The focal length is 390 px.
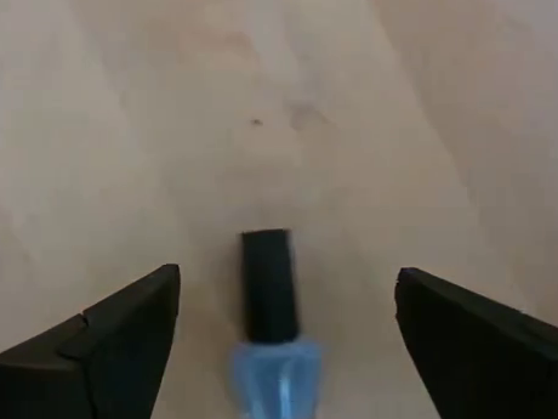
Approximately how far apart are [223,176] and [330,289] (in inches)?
1.98

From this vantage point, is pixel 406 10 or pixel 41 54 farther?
pixel 406 10

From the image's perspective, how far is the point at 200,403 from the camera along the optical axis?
0.115 metres

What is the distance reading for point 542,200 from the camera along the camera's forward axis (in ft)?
0.492

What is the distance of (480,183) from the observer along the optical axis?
0.145 meters

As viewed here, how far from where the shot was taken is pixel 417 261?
136 mm

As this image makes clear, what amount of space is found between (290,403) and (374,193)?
2.81 inches

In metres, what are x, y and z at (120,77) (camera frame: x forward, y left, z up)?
(0.120, 0.050, 0.042)

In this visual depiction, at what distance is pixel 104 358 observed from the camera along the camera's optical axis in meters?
0.060

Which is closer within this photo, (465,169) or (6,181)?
(6,181)

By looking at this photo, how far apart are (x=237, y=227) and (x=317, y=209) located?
27mm

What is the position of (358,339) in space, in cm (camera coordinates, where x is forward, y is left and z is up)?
(12.9, -2.5, -4.2)

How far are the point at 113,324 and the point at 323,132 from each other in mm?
92

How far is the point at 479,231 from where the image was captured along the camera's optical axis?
143mm

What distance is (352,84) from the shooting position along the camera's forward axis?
0.138 meters

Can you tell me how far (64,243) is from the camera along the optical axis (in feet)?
0.365

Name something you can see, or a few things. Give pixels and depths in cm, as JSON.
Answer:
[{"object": "blue bottle", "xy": [273, 345], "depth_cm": 11.1}]
